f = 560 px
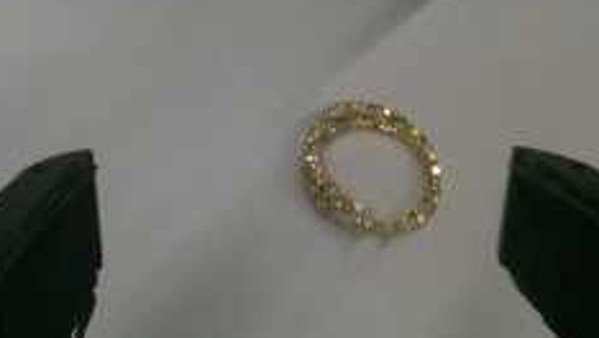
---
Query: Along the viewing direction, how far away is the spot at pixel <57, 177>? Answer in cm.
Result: 8.1
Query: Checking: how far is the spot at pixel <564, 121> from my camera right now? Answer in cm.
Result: 20.6
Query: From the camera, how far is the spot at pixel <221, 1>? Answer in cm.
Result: 20.8
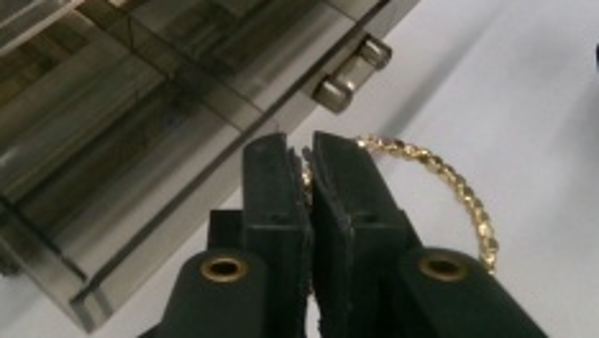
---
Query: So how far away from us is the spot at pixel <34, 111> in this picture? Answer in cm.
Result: 17.7
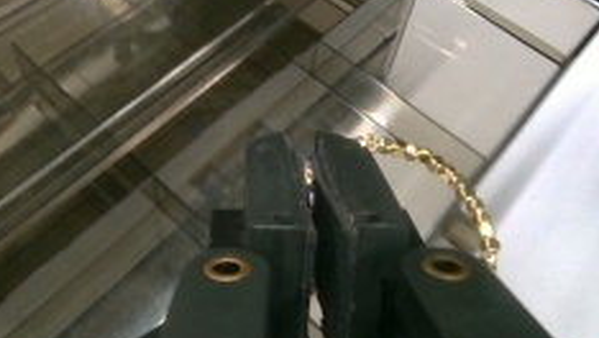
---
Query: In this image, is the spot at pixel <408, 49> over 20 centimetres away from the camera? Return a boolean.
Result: true
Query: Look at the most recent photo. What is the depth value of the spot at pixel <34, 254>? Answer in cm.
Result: 13.1
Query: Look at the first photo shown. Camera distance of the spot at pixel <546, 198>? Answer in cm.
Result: 8.6
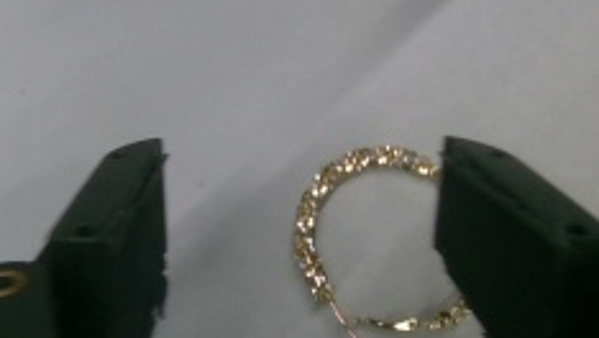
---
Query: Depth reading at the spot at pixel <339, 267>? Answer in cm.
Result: 12.6
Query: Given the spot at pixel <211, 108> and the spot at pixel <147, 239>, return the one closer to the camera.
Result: spot at pixel <147, 239>
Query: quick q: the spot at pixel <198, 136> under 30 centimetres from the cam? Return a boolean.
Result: true
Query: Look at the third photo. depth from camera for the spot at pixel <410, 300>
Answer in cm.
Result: 7.0
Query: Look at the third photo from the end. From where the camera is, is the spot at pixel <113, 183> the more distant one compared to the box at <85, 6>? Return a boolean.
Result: true
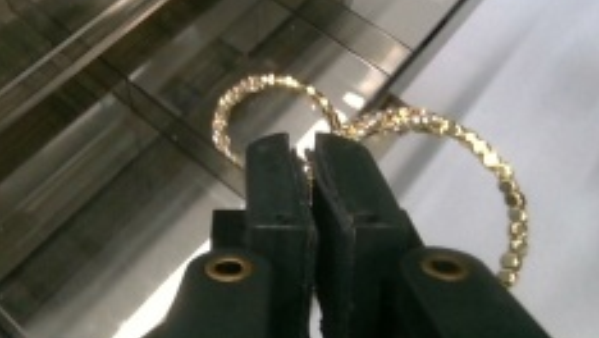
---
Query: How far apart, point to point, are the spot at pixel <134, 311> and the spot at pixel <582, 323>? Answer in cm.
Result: 18.3
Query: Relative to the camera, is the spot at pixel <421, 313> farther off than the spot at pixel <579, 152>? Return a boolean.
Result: false
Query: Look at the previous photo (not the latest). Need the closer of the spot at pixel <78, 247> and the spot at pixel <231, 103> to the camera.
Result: spot at pixel <78, 247>
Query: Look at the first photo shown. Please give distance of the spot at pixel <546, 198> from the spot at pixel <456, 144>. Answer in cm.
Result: 10.7
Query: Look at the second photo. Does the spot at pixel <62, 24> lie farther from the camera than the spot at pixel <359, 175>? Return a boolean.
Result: true
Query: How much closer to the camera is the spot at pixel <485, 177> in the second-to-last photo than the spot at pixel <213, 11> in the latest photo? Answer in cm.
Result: 10.8
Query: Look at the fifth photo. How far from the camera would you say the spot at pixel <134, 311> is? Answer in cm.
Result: 22.1
